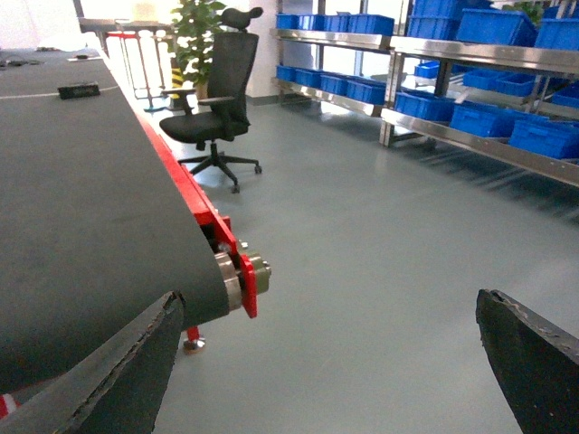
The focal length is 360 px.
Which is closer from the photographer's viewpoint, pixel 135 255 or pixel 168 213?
pixel 135 255

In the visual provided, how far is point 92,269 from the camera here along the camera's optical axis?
0.47 m

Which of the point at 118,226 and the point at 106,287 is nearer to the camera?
the point at 106,287

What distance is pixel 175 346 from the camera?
0.09 metres

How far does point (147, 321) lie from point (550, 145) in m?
2.59

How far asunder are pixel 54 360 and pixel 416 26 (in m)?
2.98

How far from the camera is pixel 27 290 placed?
17.07 inches

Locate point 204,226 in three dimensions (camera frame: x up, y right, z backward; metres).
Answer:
(-0.002, -0.154, -0.607)

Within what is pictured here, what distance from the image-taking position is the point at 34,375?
40.1 centimetres

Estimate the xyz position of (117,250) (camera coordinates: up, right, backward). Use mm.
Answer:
(-36, -251, -507)

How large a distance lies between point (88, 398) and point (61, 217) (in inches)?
24.66

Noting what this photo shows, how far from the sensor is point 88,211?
1.987 ft

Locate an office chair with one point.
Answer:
(218, 104)

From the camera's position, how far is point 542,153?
2156 mm

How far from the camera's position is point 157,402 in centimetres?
8.8

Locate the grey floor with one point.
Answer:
[379,271]

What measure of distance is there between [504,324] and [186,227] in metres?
0.53

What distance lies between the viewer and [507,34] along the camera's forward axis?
7.034 feet

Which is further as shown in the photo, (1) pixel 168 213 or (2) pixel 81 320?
(1) pixel 168 213
